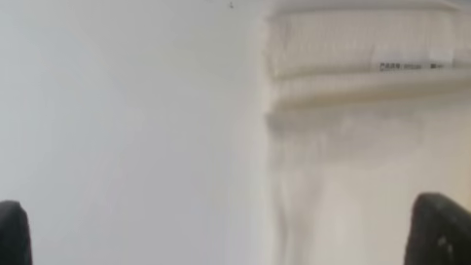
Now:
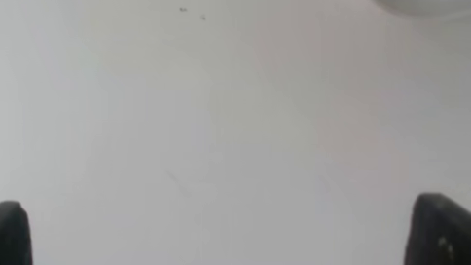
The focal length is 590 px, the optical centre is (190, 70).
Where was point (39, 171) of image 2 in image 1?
[47, 177]
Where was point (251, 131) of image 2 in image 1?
[281, 133]
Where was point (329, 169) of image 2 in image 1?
[369, 176]
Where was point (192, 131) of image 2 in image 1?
[215, 133]
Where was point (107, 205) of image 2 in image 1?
[122, 213]
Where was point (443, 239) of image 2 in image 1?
on the gripper
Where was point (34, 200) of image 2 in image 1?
[42, 207]
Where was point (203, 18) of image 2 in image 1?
[229, 7]
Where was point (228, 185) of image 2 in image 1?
[255, 193]
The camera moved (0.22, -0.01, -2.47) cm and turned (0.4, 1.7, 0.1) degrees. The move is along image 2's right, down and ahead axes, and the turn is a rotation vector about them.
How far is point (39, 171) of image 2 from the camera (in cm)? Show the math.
Match in image 1: (47, 177)
Lens distortion: small
Without the rotation = (47, 177) rotated by (-0.4, -1.7, -0.1) degrees = (28, 182)
Disparity in x = 28 - 39 = -11 px
Pixels from centre = 28 - 190 = -162 px
Depth = (focal length · move right - pixels from centre · move ahead) / disparity = (590 · 0.22 - (-162) · (-2.47)) / (-11) = (129.8 - 400.14) / (-11) = -270.34 / (-11) = 24.6 cm
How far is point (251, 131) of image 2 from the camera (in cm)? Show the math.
Match in image 1: (281, 133)
Lens distortion: small
Without the rotation = (281, 133) rotated by (-0.4, -1.7, -0.1) degrees = (263, 137)
Disparity in x = 263 - 251 = 12 px
Pixels from centre = 263 - 190 = 73 px
Depth = (focal length · move right - pixels from centre · move ahead) / disparity = (590 · 0.22 - 73 · (-2.47)) / 12 = (129.8 - (-180.31)) / 12 = 310.11 / 12 = 25.8 cm
